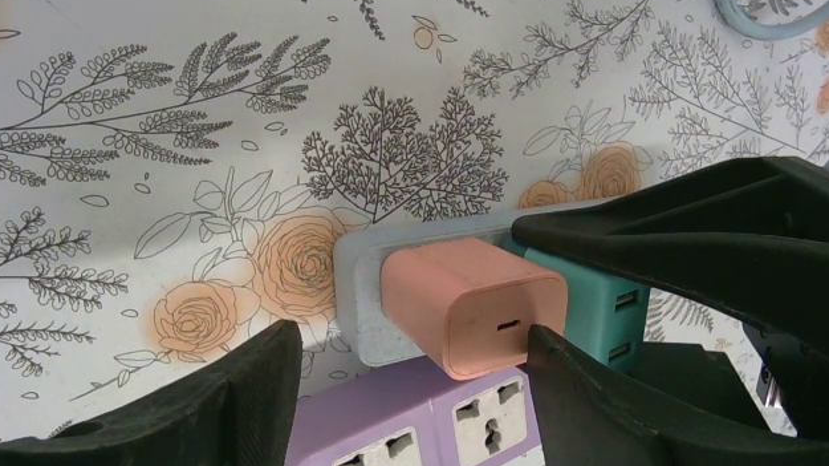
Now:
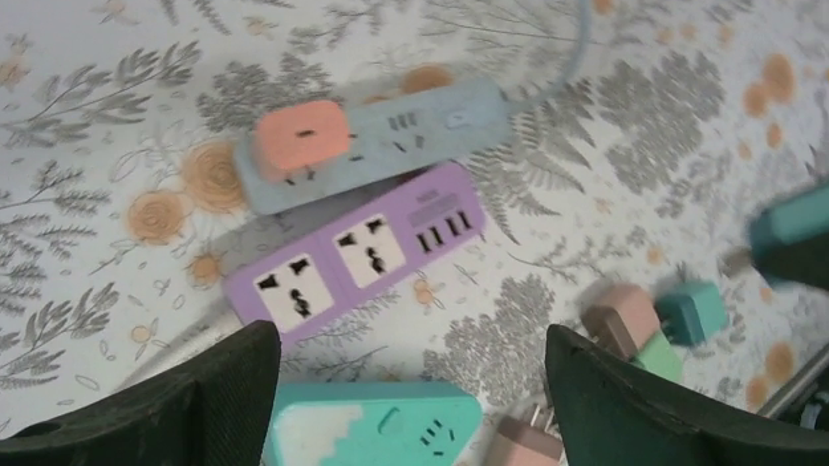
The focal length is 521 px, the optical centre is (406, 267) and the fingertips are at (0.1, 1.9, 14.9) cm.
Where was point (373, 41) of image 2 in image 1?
[570, 95]
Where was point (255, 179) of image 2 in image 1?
[371, 307]
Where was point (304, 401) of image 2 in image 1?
out of view
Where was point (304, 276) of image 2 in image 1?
[400, 457]
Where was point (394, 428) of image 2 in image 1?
out of view
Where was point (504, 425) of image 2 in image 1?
out of view
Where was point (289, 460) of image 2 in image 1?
out of view
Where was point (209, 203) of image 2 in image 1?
[281, 306]
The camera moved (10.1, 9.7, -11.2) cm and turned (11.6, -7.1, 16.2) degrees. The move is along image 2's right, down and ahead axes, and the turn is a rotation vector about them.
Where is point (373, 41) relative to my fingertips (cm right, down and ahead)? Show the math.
Same point in image 1: (570, 95)
Lens distortion: small
With the camera's turn undone = (570, 95) rotated by (-11.6, 7.1, -16.2) degrees = (592, 154)
Shift in x = 592 - 373 = 219 px
Pixels from centre = 592 - 406 = 186 px
Depth = (focal length × move right - pixels from centre × move ahead) / shift = (521 × 10.1 - 186 × (-11.2)) / 219 = (5262.1 - (-2083.2)) / 219 = 7345.3 / 219 = 33.5 cm
Right of the camera = (x - centre x) × depth / focal length = (373 - 406) × 33.5 / 521 = -2.1 cm
Down from the camera = (y - centre y) × depth / focal length = (41 - 267) × 33.5 / 521 = -14.5 cm
Offset = (right, down, depth) - fingertips = (-2.1, -14.5, 33.5) - (0.1, 1.9, 14.9) = (-2.2, -16.4, 18.6) cm
Between the fingers? no
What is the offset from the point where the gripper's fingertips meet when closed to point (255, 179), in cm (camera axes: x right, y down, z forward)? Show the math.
Same point in image 1: (371, 307)
Lens distortion: small
With the camera's turn undone = (371, 307) rotated by (-11.6, 7.1, -16.2) degrees = (463, 414)
Shift in y = 414 - 179 = 235 px
Pixels from centre = 414 - 267 = 147 px
Depth = (focal length × move down - pixels from centre × move ahead) / shift = (521 × 9.7 - 147 × (-11.2)) / 235 = (5053.7 - (-1646.4)) / 235 = 6700.1 / 235 = 28.5 cm
Right of the camera = (x - centre x) × depth / focal length = (255 - 406) × 28.5 / 521 = -8.3 cm
Down from the camera = (y - centre y) × depth / focal length = (179 - 267) × 28.5 / 521 = -4.8 cm
Offset = (right, down, depth) - fingertips = (-8.3, -4.8, 28.5) - (0.1, 1.9, 14.9) = (-8.4, -6.7, 13.6) cm
Between the fingers? no
